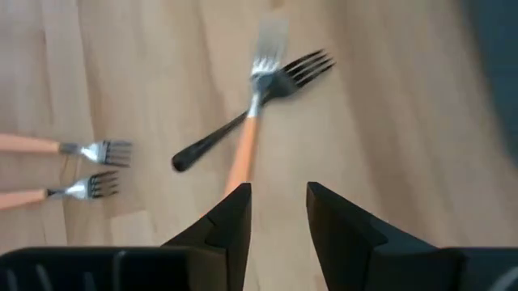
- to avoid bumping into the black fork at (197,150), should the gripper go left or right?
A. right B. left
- A.
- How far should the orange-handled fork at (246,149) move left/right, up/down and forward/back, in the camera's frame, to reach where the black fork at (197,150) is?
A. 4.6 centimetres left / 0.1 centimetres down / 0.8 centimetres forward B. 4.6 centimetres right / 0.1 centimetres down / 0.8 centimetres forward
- A.
